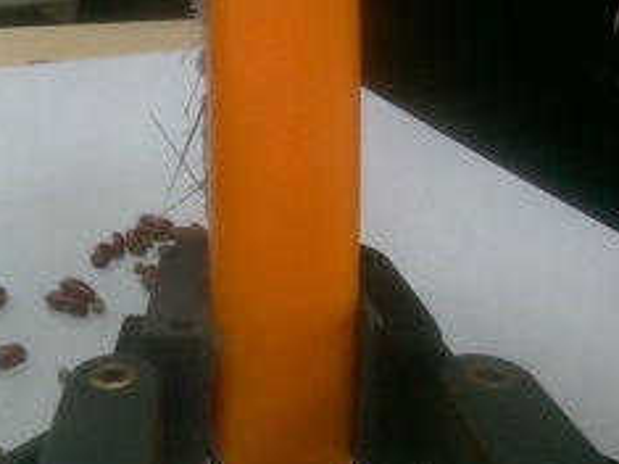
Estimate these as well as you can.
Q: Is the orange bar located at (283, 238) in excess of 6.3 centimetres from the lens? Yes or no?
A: Yes
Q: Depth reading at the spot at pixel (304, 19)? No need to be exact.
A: The spot at pixel (304, 19) has a depth from the camera of 8 centimetres.
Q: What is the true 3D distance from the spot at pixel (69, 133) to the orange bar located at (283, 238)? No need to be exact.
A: A straight line from the spot at pixel (69, 133) to the orange bar located at (283, 238) would be 28 centimetres long.
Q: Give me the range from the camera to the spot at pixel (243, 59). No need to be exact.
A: The z-distance from the camera to the spot at pixel (243, 59) is 8 centimetres.
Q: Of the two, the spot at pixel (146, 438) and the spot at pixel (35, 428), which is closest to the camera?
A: For the spot at pixel (146, 438) versus the spot at pixel (35, 428), closer to the camera is the spot at pixel (146, 438).
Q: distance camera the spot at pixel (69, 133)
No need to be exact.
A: The range from the camera to the spot at pixel (69, 133) is 31 centimetres.
